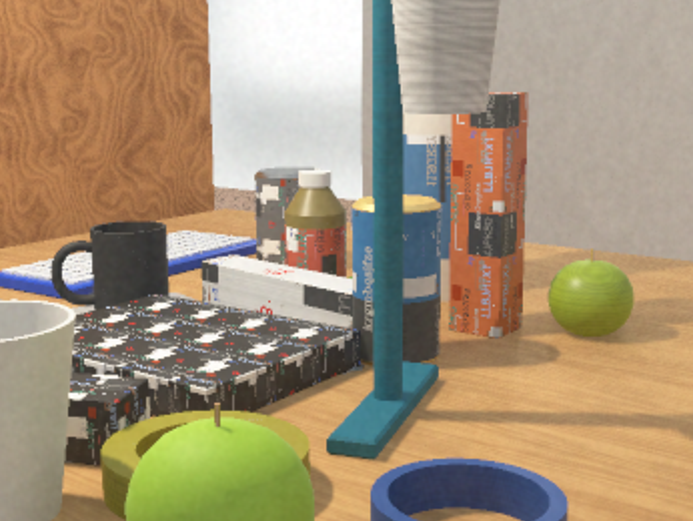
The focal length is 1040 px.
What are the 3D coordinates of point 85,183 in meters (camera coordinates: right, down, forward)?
(-0.359, -0.106, 1.407)

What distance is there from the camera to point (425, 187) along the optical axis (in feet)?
3.177

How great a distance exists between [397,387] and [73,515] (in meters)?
0.230

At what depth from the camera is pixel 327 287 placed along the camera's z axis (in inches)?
33.28

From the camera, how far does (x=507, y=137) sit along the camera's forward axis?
0.832 m

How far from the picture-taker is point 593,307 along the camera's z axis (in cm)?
83.3

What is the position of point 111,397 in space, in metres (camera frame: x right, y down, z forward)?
(-0.135, 0.079, 0.588)

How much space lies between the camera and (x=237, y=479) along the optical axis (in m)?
0.417

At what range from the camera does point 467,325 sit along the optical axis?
0.872m

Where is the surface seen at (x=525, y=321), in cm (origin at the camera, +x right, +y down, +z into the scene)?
(15.4, 5.3, 91.2)

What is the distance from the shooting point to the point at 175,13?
1504 millimetres

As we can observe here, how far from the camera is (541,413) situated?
2.242ft

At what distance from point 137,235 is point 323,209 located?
0.574 ft

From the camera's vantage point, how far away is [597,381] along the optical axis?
749 mm
